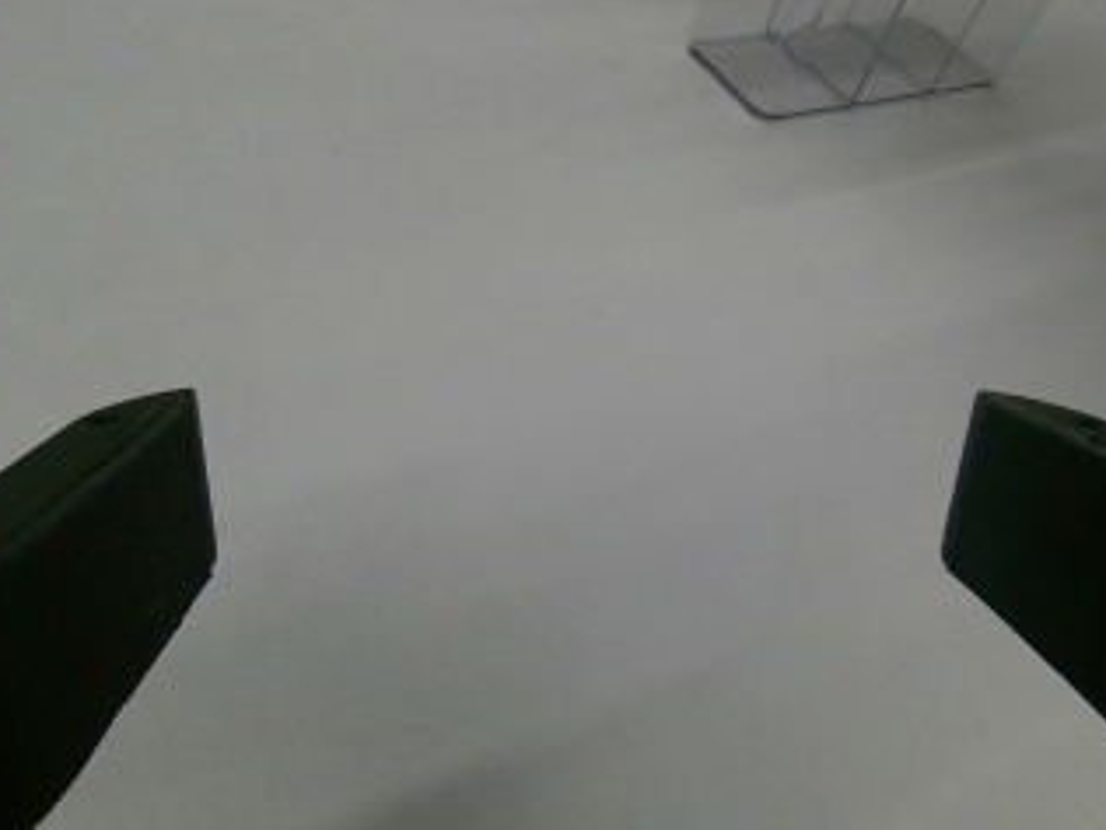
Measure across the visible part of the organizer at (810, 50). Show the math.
Physical size ≈ 13.3 cm
Opposite edges: (694, 54), (1013, 54)
Apparent size = 1013 - 694 = 319 px
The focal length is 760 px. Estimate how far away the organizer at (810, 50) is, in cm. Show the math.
Distance from the camera = focal length * physical size / apparent size = 760 * 13.3 / 319 = 31.7 cm
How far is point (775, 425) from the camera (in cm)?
20.1
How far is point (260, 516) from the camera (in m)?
0.169
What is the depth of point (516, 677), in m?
0.153
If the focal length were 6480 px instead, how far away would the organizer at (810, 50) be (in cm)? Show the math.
Distance from the camera = focal length * physical size / apparent size = 6480 * 13.3 / 319 = 270.2 cm
